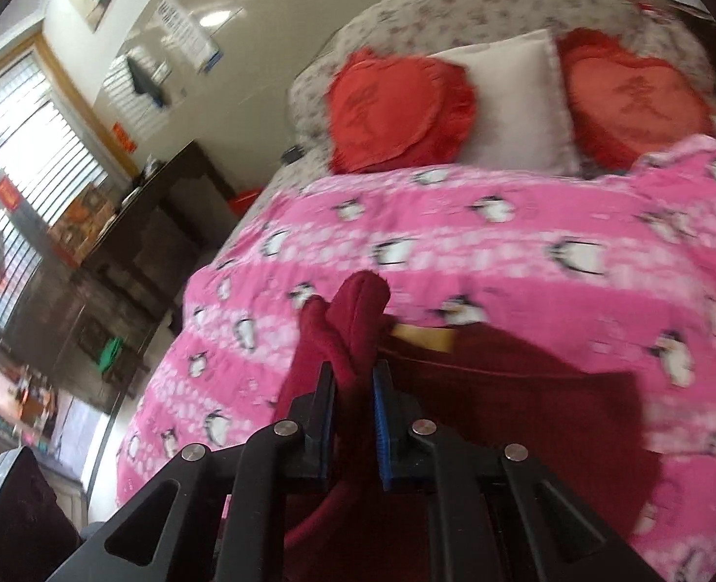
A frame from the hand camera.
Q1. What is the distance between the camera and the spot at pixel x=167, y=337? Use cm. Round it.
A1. 173 centimeters, roughly.

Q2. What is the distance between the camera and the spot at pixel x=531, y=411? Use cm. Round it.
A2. 15 centimeters, roughly.

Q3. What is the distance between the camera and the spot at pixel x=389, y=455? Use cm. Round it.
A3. 7 centimeters, roughly.

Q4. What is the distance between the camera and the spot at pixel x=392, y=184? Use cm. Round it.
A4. 41 centimeters, roughly.

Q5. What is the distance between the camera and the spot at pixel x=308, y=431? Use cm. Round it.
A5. 8 centimeters, roughly.

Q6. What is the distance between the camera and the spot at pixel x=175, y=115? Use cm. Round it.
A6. 132 centimeters, roughly.

